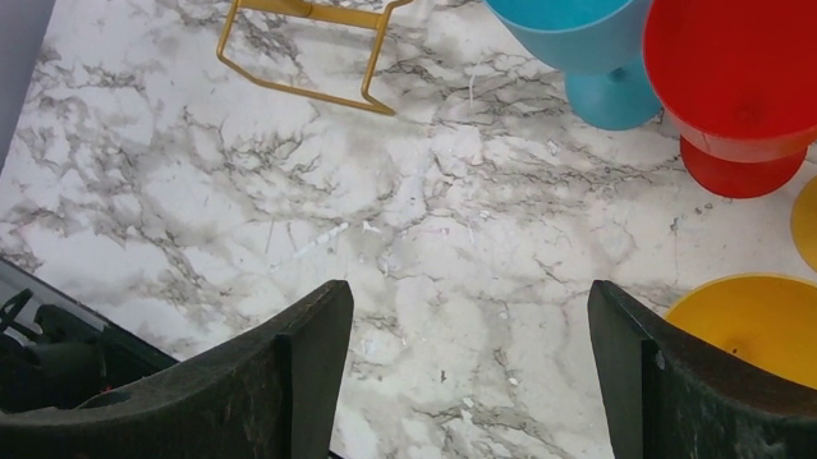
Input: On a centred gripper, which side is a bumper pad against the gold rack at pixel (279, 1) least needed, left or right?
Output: right
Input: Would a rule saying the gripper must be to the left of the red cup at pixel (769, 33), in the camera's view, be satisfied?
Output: yes
